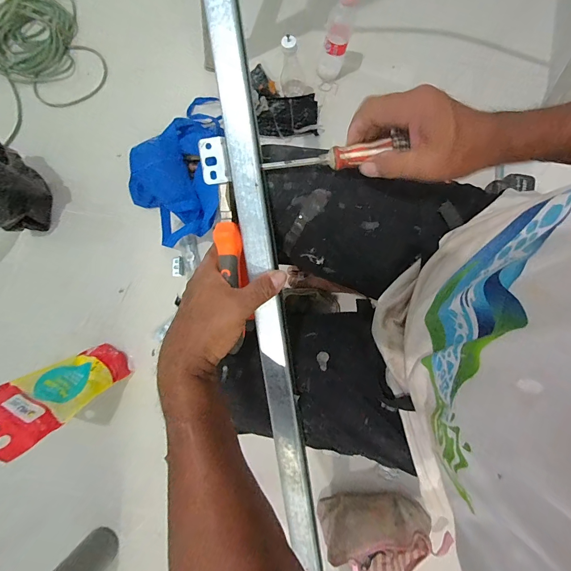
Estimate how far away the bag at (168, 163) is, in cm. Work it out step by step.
Opposite edges: (194, 99), (185, 237)
Physical size ≈ 34.5 cm
Size in pixels = √((194 - 185)² + (237 - 99)²) = 138 px
Focal length ≈ 330 px
Distance from the camera = focal length · physical size / size in pixels = 330 · 34.5 / 138 = 82.5 cm
